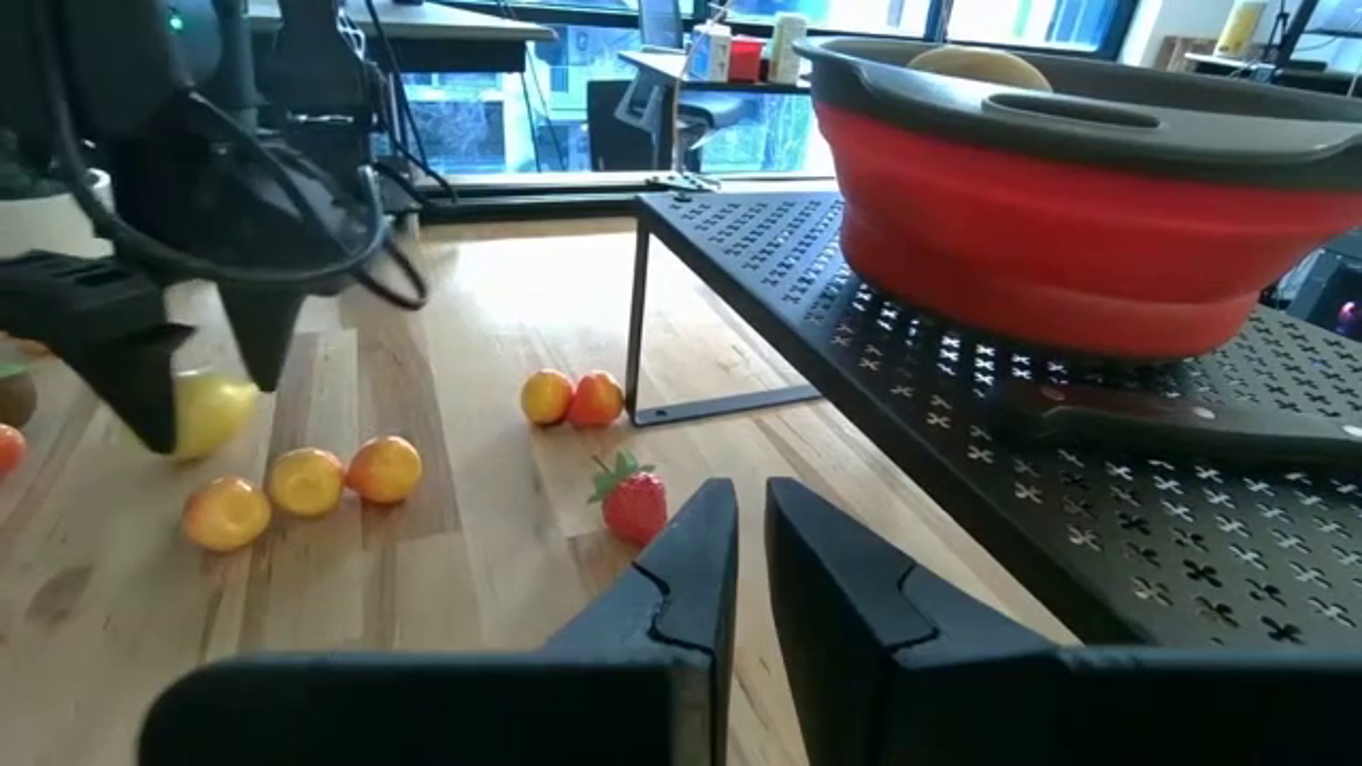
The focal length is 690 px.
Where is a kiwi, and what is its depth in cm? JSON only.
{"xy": [982, 64], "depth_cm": 25.3}
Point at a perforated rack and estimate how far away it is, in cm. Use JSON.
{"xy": [1184, 552], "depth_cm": 14.4}
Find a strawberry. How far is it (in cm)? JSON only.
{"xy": [630, 492], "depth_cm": 31.7}
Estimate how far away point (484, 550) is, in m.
0.313
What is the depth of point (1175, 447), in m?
0.169
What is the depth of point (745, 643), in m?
0.278
